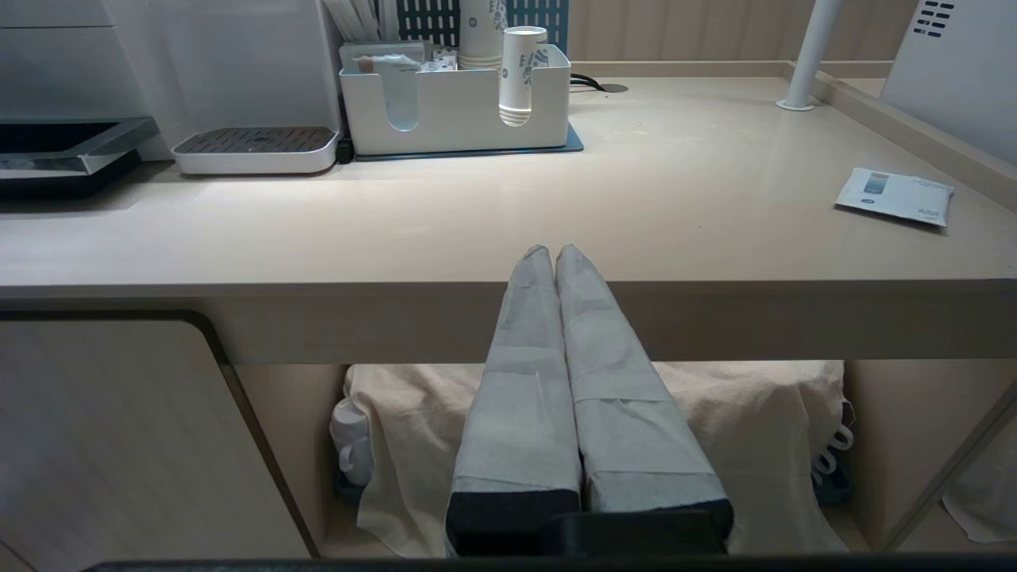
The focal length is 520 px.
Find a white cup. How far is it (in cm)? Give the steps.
Location: (481, 50)
Edge pixels: (459, 30), (504, 30)
Apparent size = 504 − 459 = 45 px
Physical size ≈ 5.8 cm
Distance from the camera = focal length × physical size / apparent size = 520 × 5.8 / 45 = 67.0 cm
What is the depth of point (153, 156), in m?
0.655
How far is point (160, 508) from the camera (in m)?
0.644
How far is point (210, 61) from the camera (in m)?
0.630
